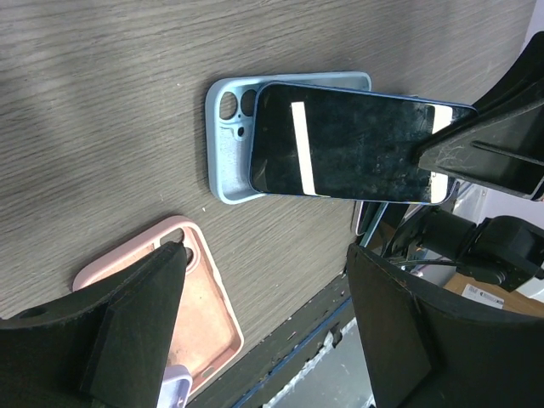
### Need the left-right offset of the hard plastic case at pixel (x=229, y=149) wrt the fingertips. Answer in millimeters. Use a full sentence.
Laterally, the hard plastic case at pixel (x=229, y=149) lies away from the gripper tips by 22 millimeters to the left.

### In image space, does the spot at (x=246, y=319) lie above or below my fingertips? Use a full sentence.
The spot at (x=246, y=319) appears below the fingertips in the frame.

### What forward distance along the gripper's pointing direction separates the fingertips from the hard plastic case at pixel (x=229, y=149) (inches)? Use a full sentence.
The axial distance from the jaws to the hard plastic case at pixel (x=229, y=149) is 3.0 inches.

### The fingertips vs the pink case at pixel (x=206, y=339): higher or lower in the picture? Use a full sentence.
The fingertips are higher in the picture.

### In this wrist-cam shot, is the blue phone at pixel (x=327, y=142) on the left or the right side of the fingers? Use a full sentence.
The lateral correction needed for the blue phone at pixel (x=327, y=142) is to the right.

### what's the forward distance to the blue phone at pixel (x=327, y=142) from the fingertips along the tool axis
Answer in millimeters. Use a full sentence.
The forward offset of the blue phone at pixel (x=327, y=142) from the gripper's fingertips along the tool axis is 80 millimeters.

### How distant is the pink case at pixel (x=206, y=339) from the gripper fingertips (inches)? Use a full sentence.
The straight-line distance between the gripper tips and the pink case at pixel (x=206, y=339) is 5.9 inches.

